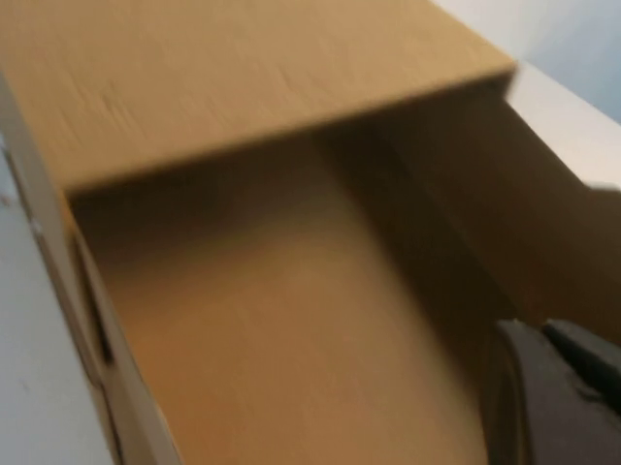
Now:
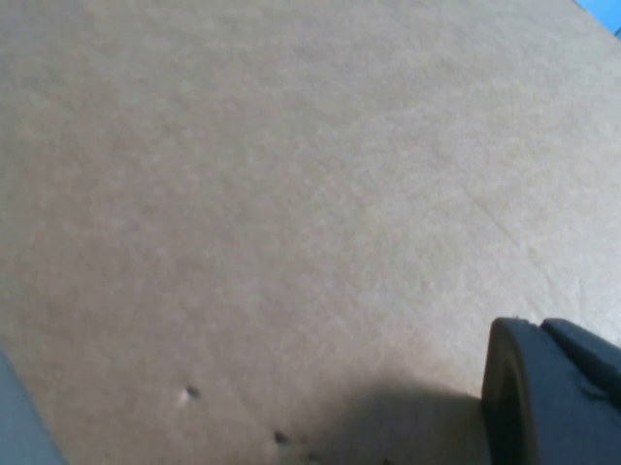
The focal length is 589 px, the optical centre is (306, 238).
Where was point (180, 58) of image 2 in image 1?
[117, 0]
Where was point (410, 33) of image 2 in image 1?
out of view
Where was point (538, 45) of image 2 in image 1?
out of view
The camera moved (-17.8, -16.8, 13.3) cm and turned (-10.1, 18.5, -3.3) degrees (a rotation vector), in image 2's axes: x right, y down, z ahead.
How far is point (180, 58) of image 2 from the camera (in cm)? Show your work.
In image 1: (117, 0)
Lens distortion: small
With the camera's turn undone = (117, 0) rotated by (10.1, -18.5, 3.3) degrees = (-141, -215)
Disparity in x = -141 − 180 = -321 px
Pixels from centre = -141 − 306 = -447 px
Depth = (focal length × move right − pixels from centre × move ahead) ÷ disparity = (589 × (-17.8) − (-447) × 13.3) ÷ (-321) = (-10484.2 − (-5945.1)) ÷ (-321) = -4539.1 ÷ (-321) = 14.1 cm
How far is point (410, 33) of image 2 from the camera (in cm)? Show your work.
In image 1: out of view, so can't triangulate
Depth ≈ 19.3 cm
